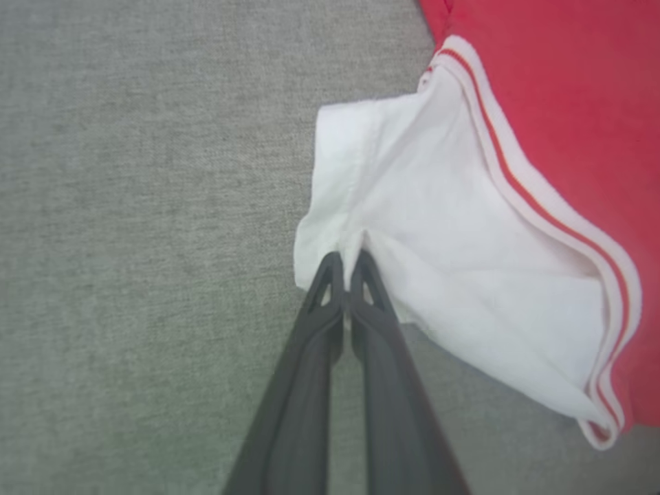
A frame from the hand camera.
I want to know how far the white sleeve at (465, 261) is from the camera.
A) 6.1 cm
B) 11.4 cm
B)

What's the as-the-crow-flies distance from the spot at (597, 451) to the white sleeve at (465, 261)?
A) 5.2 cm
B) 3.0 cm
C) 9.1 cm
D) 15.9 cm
C)

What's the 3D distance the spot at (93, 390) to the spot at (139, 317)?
2.6 cm.

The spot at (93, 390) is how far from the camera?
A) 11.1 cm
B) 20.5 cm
A)

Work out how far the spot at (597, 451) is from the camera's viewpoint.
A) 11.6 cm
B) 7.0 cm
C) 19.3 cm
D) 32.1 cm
A)

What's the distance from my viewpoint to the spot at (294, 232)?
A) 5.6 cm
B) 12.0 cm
B)

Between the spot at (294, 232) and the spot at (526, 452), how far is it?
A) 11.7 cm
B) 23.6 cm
A)

